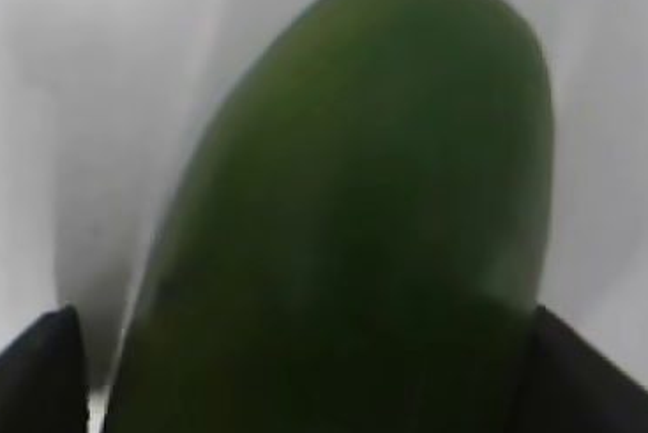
Operator: where's the cucumber near (336, 324) from the tool tip, lateral vertical and depth
In mm, please.
Robot: right by 5; up by 20; back by 19
